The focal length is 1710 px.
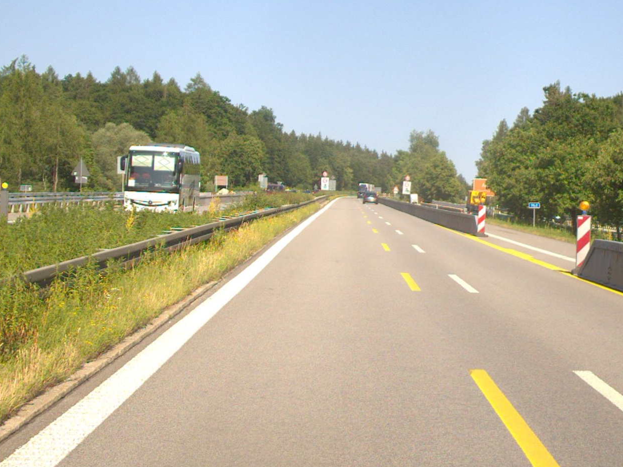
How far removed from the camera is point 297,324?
19.9 meters

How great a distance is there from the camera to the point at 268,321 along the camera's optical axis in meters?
20.0

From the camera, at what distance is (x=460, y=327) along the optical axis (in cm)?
1979

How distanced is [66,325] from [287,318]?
6.58m

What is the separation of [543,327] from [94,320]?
6.73m

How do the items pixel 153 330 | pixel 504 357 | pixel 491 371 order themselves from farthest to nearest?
pixel 153 330, pixel 504 357, pixel 491 371

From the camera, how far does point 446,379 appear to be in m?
14.3

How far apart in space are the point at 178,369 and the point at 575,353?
423 centimetres

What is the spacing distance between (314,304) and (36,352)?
10.7 m

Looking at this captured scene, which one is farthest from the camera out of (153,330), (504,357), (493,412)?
(153,330)

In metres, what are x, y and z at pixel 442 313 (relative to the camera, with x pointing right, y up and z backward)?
(1.71, -1.03, -22.18)

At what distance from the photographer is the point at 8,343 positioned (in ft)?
39.1

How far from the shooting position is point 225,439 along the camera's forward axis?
10895 millimetres

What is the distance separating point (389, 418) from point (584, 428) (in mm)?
1363

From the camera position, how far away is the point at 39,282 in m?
14.0

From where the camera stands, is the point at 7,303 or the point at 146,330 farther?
the point at 146,330

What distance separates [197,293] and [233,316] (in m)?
1.27

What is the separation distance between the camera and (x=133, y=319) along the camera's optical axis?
16.3m

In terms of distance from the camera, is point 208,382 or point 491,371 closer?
point 208,382

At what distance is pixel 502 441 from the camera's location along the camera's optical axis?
1087 centimetres

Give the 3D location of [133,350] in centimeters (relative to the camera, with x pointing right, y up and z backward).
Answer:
(-161, -105, -1553)

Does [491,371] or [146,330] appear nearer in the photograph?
[491,371]

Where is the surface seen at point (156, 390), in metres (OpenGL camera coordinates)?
(-1.19, -1.20, -13.21)
